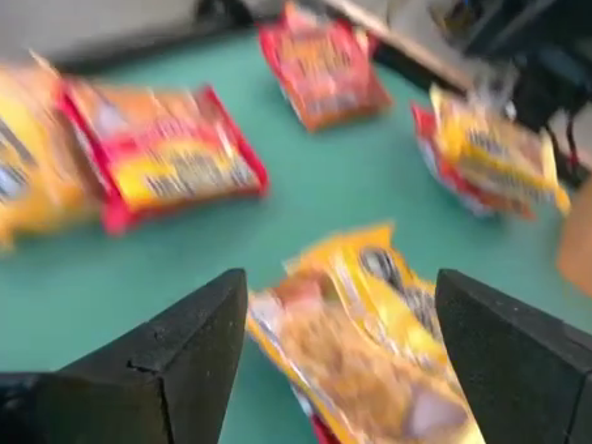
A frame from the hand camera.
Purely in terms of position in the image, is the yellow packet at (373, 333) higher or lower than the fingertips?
In the image, the yellow packet at (373, 333) appears lower than the fingertips.
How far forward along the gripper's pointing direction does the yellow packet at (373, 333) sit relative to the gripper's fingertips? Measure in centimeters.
9.1 centimeters more.
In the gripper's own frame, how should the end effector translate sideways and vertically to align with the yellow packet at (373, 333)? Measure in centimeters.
The gripper should go 2.6 centimeters to the right and 8.0 centimeters down.
